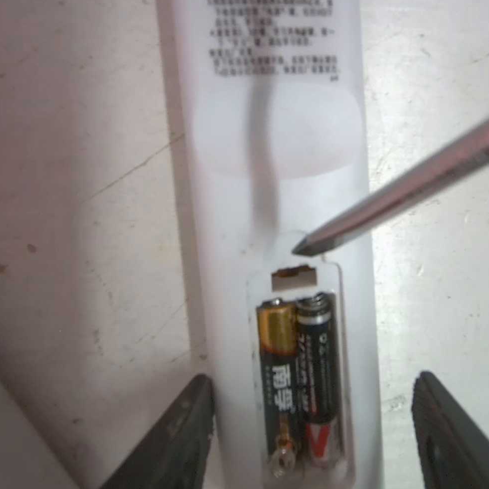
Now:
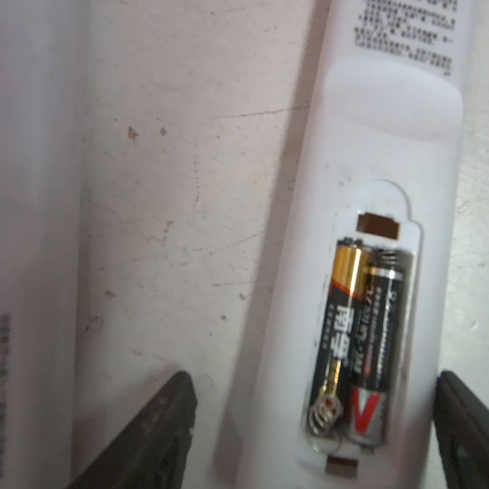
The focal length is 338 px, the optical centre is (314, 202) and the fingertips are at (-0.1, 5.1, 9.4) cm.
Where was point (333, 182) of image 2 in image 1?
[235, 252]
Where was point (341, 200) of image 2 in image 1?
[249, 268]
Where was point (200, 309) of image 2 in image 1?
[170, 386]
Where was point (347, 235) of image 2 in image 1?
[265, 299]
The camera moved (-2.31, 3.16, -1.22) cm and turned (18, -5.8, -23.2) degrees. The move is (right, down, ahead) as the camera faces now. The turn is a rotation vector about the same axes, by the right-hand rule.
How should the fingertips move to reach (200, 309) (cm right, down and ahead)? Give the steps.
Match in image 1: (170, 386)
Lens distortion: small
With the camera's turn undone = (170, 386) rotated by (-18, 5.8, 23.2) degrees = (89, 452)
Shift in y = 452 - 309 = 143 px
Pixels from centre = 452 - 202 = 250 px
Depth = (focal length × move down - pixels from centre × move ahead) / shift = (338 × 3.16 - 250 × (-1.22)) / 143 = (1068.08 - (-305)) / 143 = 1373.08 / 143 = 9.6 cm
Right of the camera ≈ -3.3 cm
Down from the camera ≈ 2.8 cm
From the fingertips = (right, down, depth) - fingertips = (-3.3, 2.8, 9.6) - (-0.1, 5.1, 9.4) = (-3.2, -2.3, 0.2) cm
Between the fingers? no
